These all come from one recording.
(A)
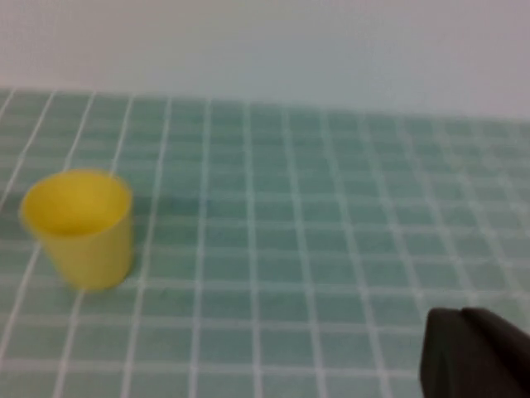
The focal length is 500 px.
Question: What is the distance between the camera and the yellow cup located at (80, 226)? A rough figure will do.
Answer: 0.43 metres.

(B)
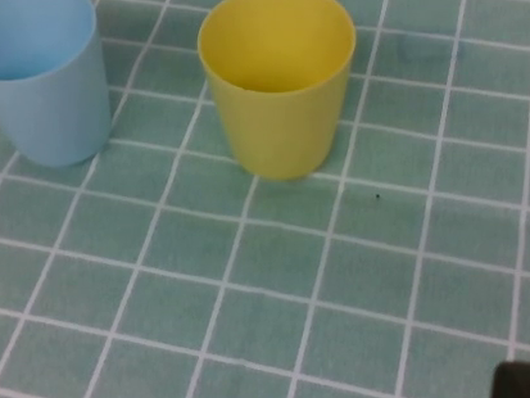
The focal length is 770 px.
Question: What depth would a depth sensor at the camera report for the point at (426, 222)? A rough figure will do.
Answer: 0.42 metres.

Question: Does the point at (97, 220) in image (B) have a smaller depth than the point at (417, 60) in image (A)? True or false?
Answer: True.

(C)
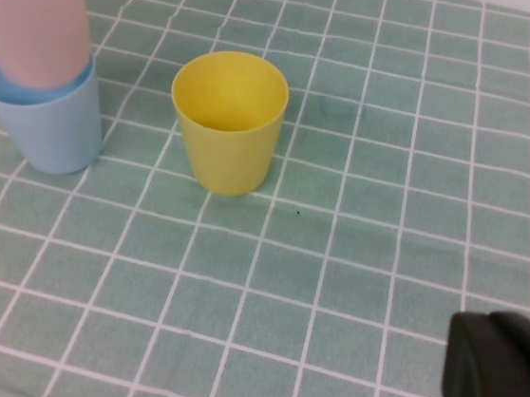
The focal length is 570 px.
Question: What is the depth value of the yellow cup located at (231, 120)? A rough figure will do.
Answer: 0.45 metres.

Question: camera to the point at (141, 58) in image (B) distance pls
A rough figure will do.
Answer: 0.50 metres.

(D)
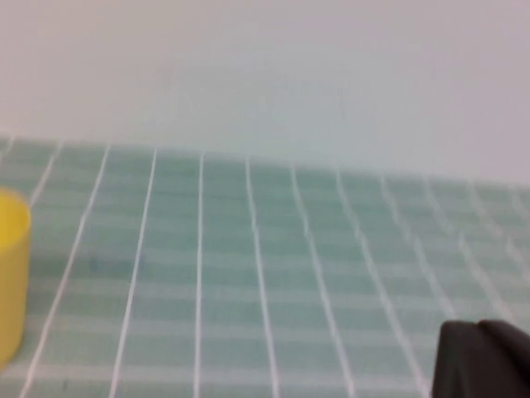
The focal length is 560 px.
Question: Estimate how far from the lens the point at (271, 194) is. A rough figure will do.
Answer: 0.56 metres.

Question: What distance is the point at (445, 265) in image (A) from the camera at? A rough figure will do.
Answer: 0.48 metres.

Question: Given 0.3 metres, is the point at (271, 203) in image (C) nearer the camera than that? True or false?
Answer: False.

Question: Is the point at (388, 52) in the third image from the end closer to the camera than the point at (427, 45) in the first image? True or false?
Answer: True.

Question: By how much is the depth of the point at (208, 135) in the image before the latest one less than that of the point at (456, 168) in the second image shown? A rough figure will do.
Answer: 0.08 metres.

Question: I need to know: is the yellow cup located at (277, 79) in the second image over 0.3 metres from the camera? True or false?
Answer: True.

